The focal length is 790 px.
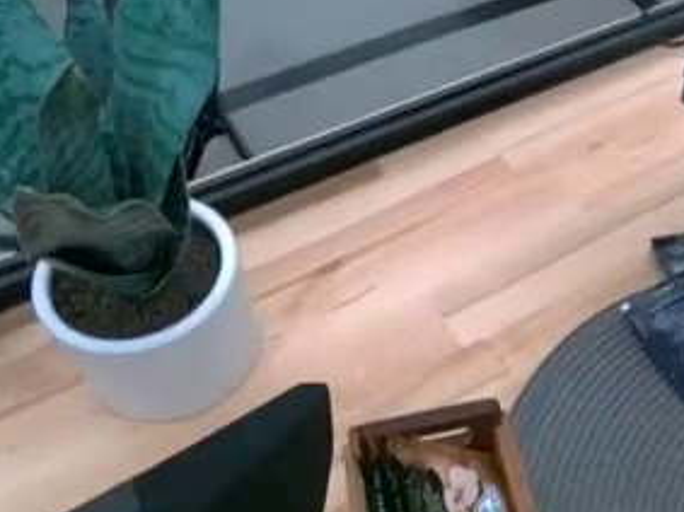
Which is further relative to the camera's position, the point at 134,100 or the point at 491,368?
the point at 491,368

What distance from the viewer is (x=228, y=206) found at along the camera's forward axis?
50.9cm

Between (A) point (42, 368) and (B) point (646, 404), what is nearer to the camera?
(B) point (646, 404)

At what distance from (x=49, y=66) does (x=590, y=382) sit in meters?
0.302

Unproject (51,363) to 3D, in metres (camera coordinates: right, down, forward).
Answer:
(-0.155, 0.060, 0.461)

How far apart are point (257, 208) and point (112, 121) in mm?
180

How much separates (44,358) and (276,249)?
141mm

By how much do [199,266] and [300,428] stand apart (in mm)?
320

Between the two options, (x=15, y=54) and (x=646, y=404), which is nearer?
(x=15, y=54)

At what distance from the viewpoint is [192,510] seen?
2.82 inches

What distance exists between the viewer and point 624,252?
47.6cm

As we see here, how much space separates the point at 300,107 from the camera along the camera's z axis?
1891 millimetres

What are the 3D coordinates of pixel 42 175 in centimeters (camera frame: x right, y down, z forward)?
(-10.6, -2.9, 30.7)

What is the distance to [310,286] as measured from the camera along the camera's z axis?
0.479m

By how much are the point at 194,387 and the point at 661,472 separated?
9.65 inches

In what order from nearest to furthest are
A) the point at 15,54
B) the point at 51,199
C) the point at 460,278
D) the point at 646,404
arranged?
the point at 51,199, the point at 15,54, the point at 646,404, the point at 460,278

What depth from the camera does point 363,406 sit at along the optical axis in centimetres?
42.7

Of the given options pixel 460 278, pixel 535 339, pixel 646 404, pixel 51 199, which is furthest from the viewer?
pixel 460 278

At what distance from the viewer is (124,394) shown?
41.1cm

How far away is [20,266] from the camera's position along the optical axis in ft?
1.583

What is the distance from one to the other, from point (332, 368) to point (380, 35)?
69.94 inches

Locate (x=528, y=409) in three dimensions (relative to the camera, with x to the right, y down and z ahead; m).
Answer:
(0.101, 0.084, 0.413)

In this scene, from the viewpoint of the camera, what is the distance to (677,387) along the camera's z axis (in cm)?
41.1
